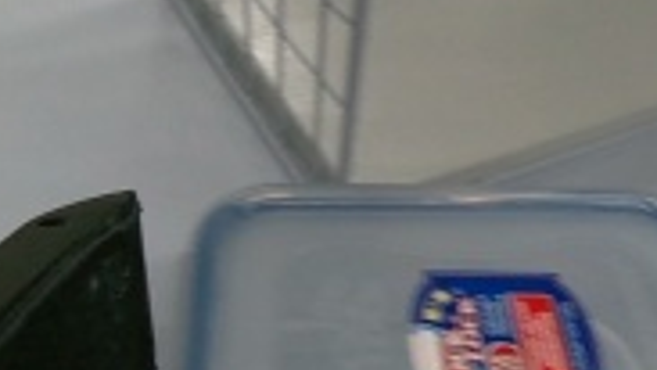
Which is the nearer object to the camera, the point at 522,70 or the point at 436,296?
the point at 436,296

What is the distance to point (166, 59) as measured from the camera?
0.985ft

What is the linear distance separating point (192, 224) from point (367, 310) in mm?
96

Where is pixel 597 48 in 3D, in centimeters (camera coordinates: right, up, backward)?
(11.0, 5.6, -31.1)

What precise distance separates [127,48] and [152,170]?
0.068m

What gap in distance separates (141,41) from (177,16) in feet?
0.069

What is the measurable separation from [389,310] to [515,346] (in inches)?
1.05

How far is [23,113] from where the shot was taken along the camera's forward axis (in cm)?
27.5

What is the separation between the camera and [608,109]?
283 millimetres

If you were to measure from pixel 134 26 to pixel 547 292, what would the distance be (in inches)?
8.24

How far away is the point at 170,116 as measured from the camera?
0.277 m

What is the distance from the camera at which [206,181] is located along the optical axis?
25.4 centimetres

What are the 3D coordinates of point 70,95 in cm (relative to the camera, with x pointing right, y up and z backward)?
(-8.8, 3.1, -28.3)

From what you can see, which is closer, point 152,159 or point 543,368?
point 543,368

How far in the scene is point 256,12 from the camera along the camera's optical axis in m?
0.307

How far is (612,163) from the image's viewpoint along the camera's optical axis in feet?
0.919

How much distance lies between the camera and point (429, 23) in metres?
0.314

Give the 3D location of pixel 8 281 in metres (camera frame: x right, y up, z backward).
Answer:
(-0.029, -0.009, -0.076)

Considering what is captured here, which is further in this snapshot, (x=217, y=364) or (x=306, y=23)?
(x=306, y=23)

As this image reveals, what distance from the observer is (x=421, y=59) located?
296 mm

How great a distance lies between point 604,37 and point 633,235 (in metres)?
0.161
